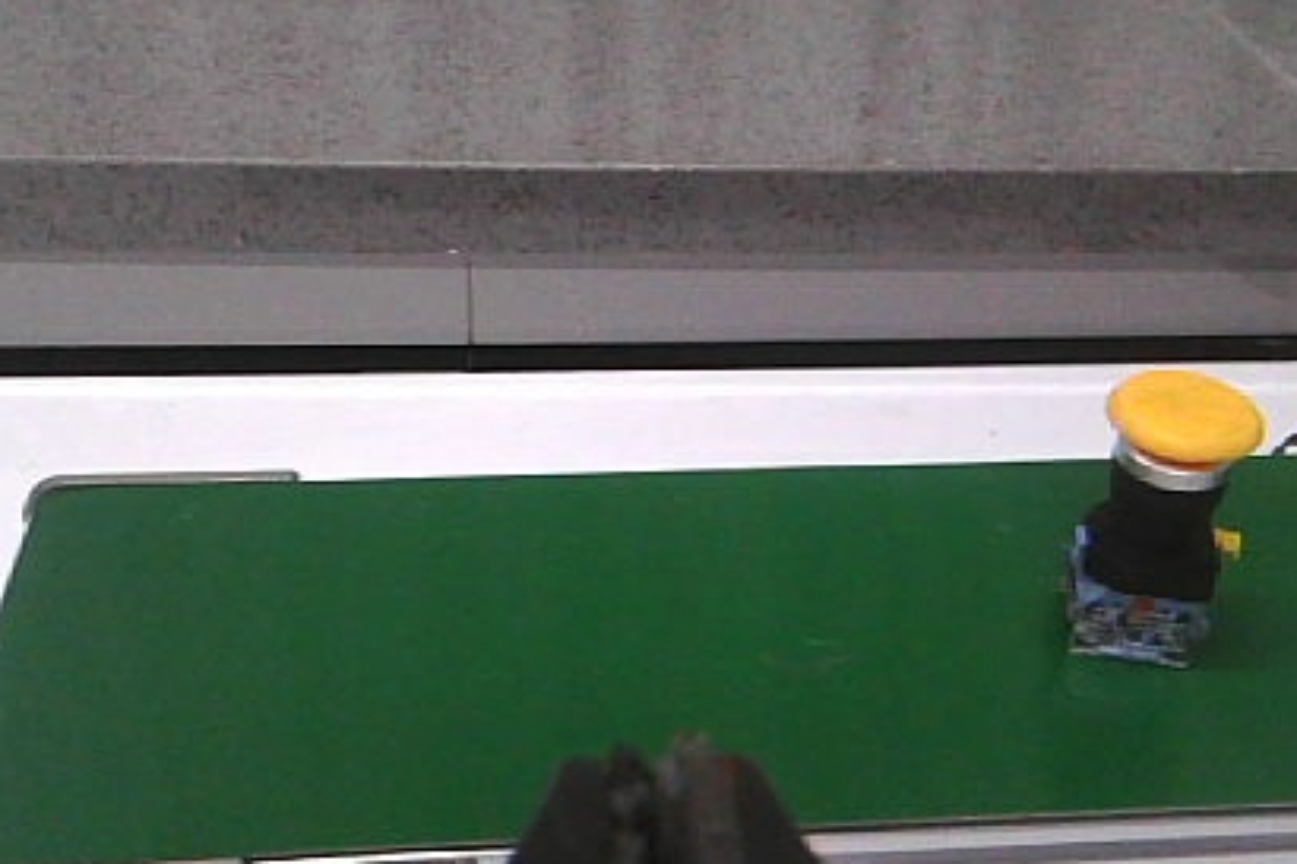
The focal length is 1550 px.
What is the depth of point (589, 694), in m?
0.407
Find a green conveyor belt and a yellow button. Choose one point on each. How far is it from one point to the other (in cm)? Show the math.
Green conveyor belt: pixel (229, 669), depth ≈ 40.8 cm
Yellow button: pixel (1178, 416), depth ≈ 39.5 cm
Offset across the image ≈ 25.3 cm
Depth offset = 40.8 - 39.5 = 1.3 cm
Distance = sqrt(offset across the image^2 + depth offset^2) = sqrt(25.3^2 + 1.3^2) = 25.3 cm
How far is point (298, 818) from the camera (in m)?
0.368
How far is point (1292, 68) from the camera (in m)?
0.734
